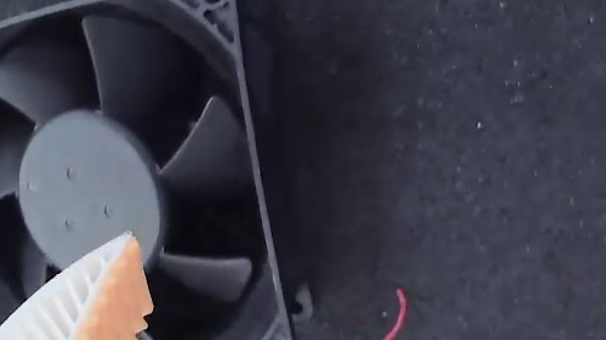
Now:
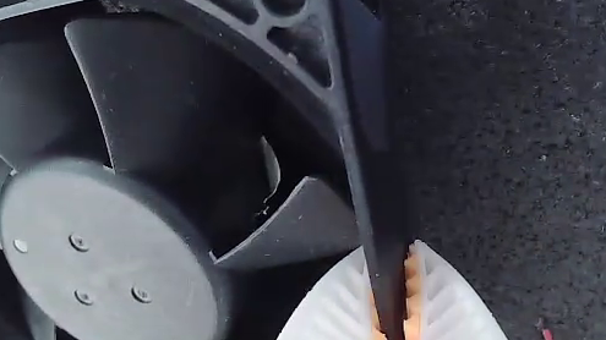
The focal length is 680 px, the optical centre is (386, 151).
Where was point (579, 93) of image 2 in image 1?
[408, 109]
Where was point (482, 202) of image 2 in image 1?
[354, 198]
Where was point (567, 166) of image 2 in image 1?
[409, 165]
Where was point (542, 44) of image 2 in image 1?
[378, 79]
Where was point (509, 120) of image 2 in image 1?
[363, 134]
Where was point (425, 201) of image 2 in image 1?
[315, 201]
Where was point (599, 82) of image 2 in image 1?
[420, 100]
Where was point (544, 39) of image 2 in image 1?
[378, 76]
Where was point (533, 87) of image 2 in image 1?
[375, 109]
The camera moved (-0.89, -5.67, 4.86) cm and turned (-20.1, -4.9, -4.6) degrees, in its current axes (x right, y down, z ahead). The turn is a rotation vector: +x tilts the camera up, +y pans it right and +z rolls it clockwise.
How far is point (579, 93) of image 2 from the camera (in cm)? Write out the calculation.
Same point in image 1: (408, 109)
Lens distortion: too large to triangulate
Estimated depth ≈ 10.5 cm
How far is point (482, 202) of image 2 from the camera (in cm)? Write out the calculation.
Same point in image 1: (354, 198)
Lens distortion: small
Without the rotation = (354, 198) rotated by (20.1, 4.9, 4.6) degrees = (419, -46)
Disparity in y = -46 − 202 = -248 px
Pixels from centre = -46 − 151 = -197 px
Depth = (focal length × move down − pixels from centre × move ahead) ÷ disparity = (680 × (-5.67) − (-197) × 4.86) ÷ (-248) = (-3855.6 − (-957.42)) ÷ (-248) = -2898.18 ÷ (-248) = 11.7 cm
